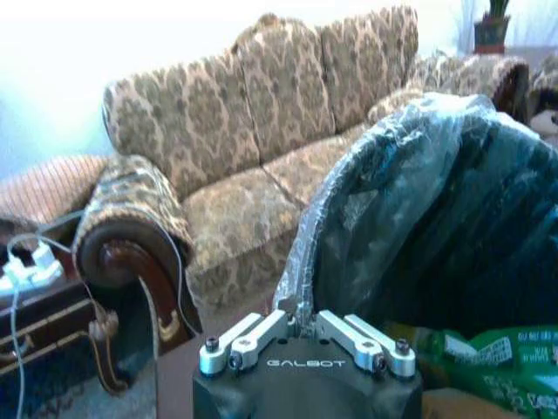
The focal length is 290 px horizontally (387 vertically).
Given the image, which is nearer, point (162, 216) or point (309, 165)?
point (162, 216)

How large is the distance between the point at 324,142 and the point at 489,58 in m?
0.992

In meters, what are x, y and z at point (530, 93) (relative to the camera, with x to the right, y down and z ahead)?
(1.347, -0.480, 1.529)

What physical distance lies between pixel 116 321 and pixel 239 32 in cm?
145.6

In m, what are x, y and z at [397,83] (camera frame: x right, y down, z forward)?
(0.803, -0.675, 1.977)

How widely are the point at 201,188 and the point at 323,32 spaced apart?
1.064 m

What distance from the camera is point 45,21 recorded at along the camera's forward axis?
4.846 ft

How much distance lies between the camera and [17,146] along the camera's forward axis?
155.6 centimetres

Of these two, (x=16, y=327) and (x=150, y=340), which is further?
(x=150, y=340)

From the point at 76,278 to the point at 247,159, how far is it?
3.100 feet

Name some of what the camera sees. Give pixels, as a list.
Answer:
- green packet (488, 360)

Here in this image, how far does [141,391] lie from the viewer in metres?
1.320

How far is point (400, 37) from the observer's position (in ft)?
6.370

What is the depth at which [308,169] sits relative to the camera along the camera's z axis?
4.945 feet

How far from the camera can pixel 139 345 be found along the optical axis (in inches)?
57.54

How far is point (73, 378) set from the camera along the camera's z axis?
142.6 centimetres

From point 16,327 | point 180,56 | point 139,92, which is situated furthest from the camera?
point 180,56

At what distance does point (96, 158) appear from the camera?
150.6cm
